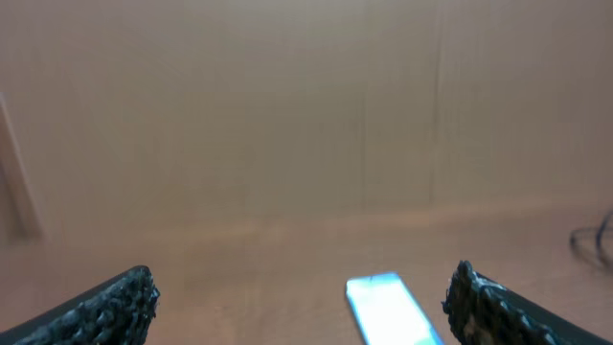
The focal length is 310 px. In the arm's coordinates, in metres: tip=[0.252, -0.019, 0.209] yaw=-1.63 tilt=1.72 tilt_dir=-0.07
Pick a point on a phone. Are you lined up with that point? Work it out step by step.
Phone: pixel (393, 320)
Where the gripper would land if lowered straight down: below the image
Offset right in the image ≈ 0.086 m
Offset up in the image ≈ 0.204 m
Image right, in the arm's axes = (cos(yaw), sin(yaw)) = (cos(-1.63), sin(-1.63)) = (-0.059, -0.998)
Image up, in the arm's axes = (-sin(yaw), cos(yaw)) = (0.998, -0.059)
Move = offset right × image right + offset up × image up = 0.086 × (-0.059, -0.998) + 0.204 × (0.998, -0.059) = (0.199, -0.098) m
Goal = tip + move = (0.252, -0.019) + (0.199, -0.098) = (0.451, -0.117) m
Distance to move = √(0.199² + (-0.098)²) = 0.222 m
Lined up (within 0.02 m)? 0.222 ≥ 0.02, so no
